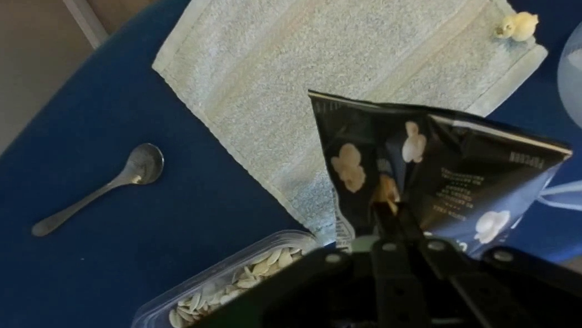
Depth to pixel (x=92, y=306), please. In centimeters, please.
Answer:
Pixel (x=92, y=306) sits about 43.0 cm away.
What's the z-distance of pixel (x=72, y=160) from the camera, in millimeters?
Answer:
That's 398 mm.
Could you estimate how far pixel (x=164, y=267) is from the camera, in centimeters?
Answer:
It's about 40.2 cm away.
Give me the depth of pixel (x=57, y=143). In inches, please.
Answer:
The depth is 15.7 in.
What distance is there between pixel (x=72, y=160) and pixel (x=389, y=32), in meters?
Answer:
Roughly 0.309 m in a straight line.
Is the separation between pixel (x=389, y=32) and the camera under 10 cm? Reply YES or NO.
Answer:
NO
